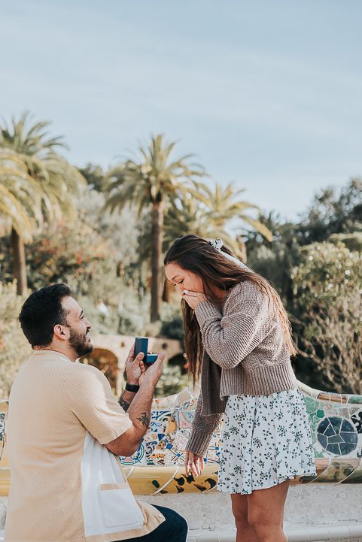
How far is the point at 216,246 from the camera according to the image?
327cm

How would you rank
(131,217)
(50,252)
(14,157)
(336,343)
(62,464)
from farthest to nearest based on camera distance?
(131,217), (50,252), (14,157), (336,343), (62,464)

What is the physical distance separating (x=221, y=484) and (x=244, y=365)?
478mm

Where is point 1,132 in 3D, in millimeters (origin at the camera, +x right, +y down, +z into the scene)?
(-6116, -4723, 27963)

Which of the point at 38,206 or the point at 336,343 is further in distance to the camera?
the point at 38,206

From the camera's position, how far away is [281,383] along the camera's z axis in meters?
3.12

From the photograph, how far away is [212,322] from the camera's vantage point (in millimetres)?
3101

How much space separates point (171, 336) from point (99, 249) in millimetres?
5344

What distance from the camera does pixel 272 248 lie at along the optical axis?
2891 cm

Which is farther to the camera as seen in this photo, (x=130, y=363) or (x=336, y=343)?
(x=336, y=343)

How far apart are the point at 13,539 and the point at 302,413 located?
3.88 ft

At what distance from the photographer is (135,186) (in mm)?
26512

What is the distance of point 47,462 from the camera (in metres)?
2.85

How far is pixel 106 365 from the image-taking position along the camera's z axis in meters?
25.3

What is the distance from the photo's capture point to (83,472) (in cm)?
284

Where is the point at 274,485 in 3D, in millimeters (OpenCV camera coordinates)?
(347, 798, 3028)

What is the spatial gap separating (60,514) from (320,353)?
17.2m

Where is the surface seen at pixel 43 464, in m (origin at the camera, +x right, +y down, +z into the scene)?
(-0.49, 0.68, 2.85)

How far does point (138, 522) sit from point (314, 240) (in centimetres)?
2909

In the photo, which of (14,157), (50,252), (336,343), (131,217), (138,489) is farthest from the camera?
(131,217)

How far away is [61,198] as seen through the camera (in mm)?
26535

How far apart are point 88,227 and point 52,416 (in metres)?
29.1

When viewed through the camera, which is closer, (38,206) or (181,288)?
(181,288)
